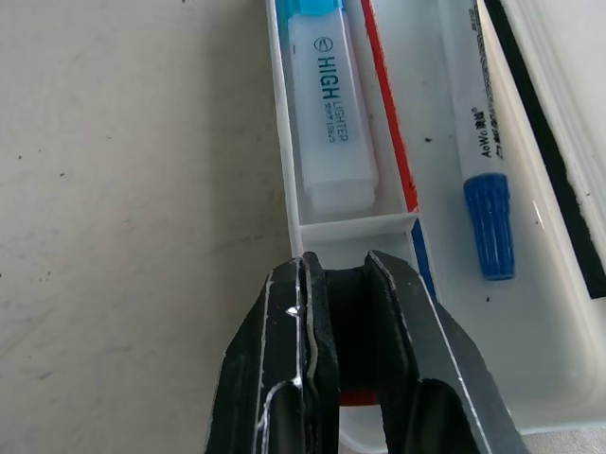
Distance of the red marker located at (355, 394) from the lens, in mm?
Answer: About 81 mm
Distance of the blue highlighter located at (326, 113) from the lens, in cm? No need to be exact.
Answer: About 12 cm
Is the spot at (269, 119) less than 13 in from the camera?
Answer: Yes
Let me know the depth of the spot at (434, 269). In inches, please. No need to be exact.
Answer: About 5 in
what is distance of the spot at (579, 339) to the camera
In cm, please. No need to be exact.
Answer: About 11 cm
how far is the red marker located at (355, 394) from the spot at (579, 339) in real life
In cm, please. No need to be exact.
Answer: About 7 cm
